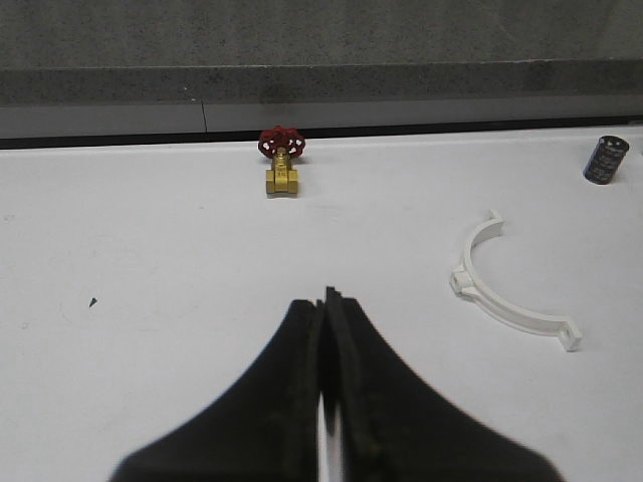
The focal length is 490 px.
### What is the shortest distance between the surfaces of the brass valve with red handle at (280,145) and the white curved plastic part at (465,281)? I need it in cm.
17.6 cm

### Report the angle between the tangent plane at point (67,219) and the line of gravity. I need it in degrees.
90 degrees

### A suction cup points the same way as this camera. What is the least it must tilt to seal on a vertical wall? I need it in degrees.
46 degrees

